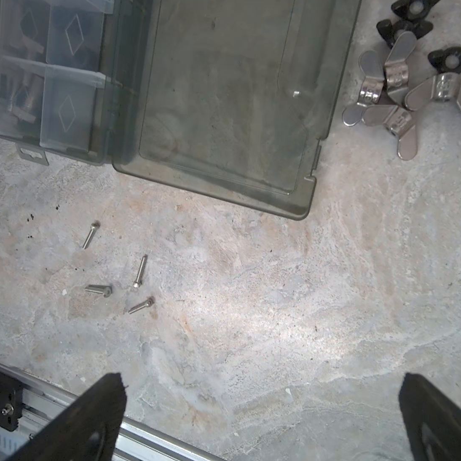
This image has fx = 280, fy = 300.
### If I'm facing the camera, should I look to my right or left of the lid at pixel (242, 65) to find the screw at pixel (138, 281)?
1) left
2) right
2)

### Suppose a pointer is wrongly resting on the lid instead of the screw at pixel (138, 281). To fix it, should it slide left or right in the picture?
1) right
2) left
2)

### A scanner reads this picture one horizontal line at a time, beginning with the bottom line. Which of the lid or the screw at pixel (138, 281) does it reach first?
1) the lid
2) the screw
2)

